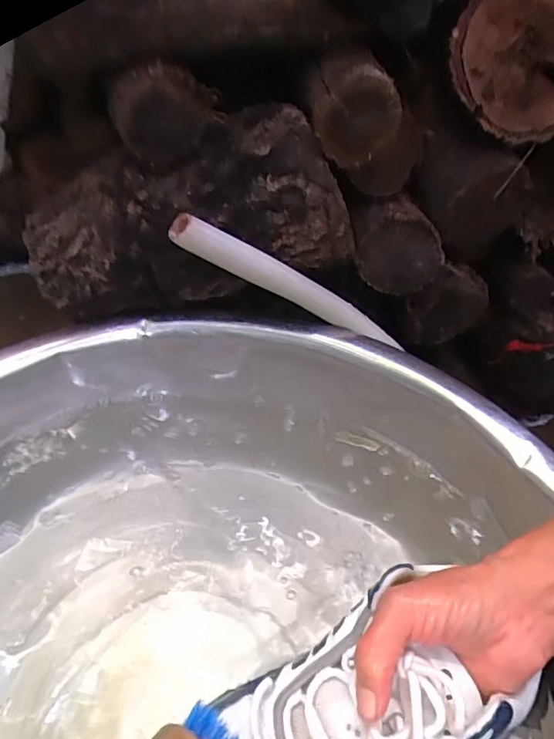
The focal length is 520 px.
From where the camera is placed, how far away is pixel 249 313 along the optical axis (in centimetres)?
50.8

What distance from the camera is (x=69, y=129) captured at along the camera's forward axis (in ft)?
2.161

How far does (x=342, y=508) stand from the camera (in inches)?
17.67

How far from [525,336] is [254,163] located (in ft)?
1.235

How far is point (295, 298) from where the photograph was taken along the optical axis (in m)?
0.463

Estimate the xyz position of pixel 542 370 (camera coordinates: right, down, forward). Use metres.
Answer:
(0.311, 0.001, 0.603)

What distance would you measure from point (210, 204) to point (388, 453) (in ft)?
0.889

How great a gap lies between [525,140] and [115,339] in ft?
1.340

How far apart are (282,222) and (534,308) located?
0.348 meters

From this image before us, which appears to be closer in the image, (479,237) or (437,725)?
(437,725)

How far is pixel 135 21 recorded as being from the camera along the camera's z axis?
370mm

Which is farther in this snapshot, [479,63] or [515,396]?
[515,396]

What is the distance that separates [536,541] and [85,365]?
0.410 meters

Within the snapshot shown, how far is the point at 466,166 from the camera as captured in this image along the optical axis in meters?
0.452

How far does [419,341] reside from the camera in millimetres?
580

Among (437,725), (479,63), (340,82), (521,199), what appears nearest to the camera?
(437,725)

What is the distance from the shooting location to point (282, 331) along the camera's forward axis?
0.499 m

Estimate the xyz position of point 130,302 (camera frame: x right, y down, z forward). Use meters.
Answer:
(-0.138, -0.063, 0.484)

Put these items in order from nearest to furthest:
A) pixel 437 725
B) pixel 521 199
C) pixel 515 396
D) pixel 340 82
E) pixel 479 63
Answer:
pixel 437 725, pixel 340 82, pixel 479 63, pixel 521 199, pixel 515 396

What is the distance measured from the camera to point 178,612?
0.437m

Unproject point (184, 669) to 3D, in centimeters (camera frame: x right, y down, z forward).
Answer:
(-7.3, 23.6, 40.4)

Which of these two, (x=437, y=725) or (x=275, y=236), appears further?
(x=275, y=236)
